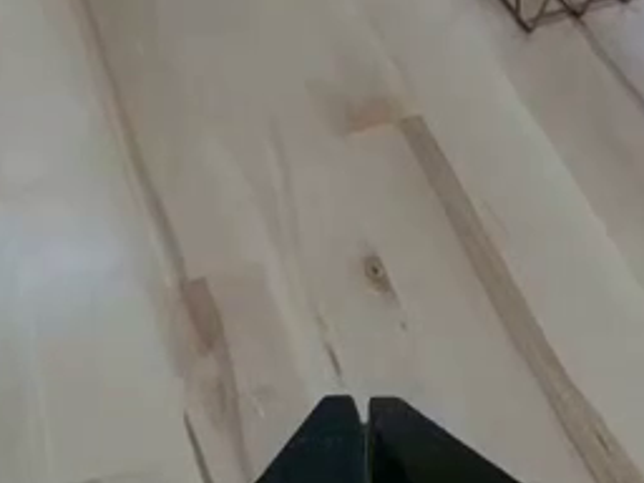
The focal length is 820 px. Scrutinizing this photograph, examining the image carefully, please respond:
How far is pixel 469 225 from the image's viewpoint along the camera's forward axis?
0.325 m

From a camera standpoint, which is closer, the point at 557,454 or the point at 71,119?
the point at 557,454

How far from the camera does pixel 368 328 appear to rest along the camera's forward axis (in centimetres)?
30.0

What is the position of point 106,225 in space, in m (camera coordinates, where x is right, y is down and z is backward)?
(-0.086, -0.006, -0.325)

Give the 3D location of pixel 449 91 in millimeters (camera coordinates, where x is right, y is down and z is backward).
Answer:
(55, -65, -365)

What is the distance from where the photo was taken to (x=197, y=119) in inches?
14.01

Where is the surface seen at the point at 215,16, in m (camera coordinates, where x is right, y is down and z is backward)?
(-0.051, -0.105, -0.392)

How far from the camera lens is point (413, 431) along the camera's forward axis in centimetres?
9.2

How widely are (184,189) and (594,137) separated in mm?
173

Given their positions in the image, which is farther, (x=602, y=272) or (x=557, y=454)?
(x=602, y=272)

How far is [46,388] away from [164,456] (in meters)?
0.051

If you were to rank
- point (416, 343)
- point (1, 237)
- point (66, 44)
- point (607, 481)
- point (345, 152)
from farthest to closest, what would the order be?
point (66, 44) > point (345, 152) > point (1, 237) > point (416, 343) > point (607, 481)

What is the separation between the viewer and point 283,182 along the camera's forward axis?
33.7cm

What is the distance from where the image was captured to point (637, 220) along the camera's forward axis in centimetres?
32.7

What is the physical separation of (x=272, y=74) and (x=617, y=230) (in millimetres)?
162

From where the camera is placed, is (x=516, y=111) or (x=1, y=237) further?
(x=516, y=111)

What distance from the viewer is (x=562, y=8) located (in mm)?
395

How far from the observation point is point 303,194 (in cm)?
33.3

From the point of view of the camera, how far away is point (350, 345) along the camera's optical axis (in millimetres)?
296

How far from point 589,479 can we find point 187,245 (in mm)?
169

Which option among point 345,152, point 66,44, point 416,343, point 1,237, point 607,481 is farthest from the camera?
point 66,44

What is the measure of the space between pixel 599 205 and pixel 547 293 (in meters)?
0.049

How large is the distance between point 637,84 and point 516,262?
113 millimetres
